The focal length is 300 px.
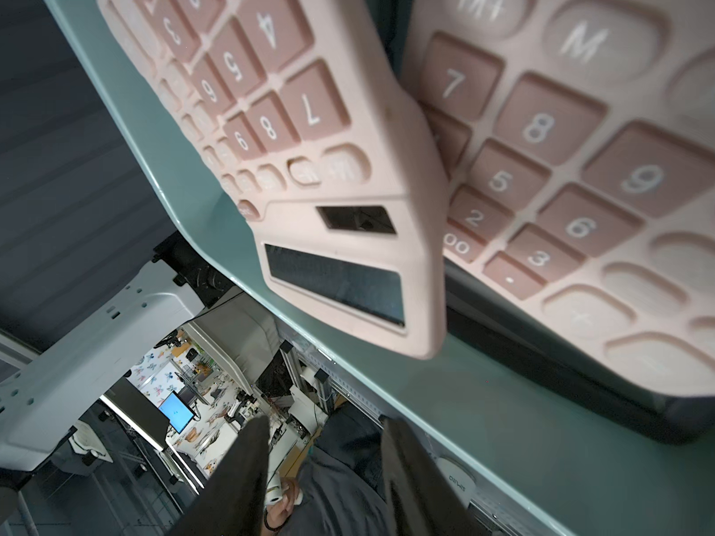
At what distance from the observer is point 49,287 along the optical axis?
1.516ft

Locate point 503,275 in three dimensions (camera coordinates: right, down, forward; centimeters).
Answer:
(5.2, 0.2, 11.6)

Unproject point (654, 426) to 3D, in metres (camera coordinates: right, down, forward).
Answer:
(0.110, 0.056, 0.126)

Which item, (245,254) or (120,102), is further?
(245,254)

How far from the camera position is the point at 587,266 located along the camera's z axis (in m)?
0.094

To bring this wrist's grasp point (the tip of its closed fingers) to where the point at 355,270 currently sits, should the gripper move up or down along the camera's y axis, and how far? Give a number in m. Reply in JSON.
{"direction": "up", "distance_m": 0.048}

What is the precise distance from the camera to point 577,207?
8.3 cm

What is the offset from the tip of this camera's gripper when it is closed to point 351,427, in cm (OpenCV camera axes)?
(-1.6, 38.3, 78.9)

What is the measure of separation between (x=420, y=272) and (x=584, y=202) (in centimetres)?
4.3

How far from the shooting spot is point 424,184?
0.082m

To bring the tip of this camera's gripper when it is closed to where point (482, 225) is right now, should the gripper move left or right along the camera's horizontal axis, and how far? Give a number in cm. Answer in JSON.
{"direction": "right", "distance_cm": 5.0}

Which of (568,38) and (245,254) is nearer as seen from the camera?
(568,38)

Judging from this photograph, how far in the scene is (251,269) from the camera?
7.37 inches

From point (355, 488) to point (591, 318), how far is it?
90.3cm

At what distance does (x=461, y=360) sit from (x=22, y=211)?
605mm

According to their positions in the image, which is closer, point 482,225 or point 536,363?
point 482,225

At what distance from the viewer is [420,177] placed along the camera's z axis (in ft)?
0.265

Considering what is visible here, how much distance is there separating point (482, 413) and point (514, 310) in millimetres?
46

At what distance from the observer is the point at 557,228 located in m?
0.090

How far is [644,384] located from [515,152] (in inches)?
3.65

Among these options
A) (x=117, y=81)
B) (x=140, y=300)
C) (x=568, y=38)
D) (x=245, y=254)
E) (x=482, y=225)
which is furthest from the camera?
(x=140, y=300)

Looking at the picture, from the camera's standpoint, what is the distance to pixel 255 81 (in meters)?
0.082

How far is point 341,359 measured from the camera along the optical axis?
0.157 metres

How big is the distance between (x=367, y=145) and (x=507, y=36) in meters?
0.035

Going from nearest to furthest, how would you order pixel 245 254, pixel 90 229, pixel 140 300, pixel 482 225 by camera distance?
pixel 482 225 < pixel 245 254 < pixel 140 300 < pixel 90 229

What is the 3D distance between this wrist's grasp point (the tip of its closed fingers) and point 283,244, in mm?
79

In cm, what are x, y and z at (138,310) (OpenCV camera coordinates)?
(-21.8, 4.0, 27.9)
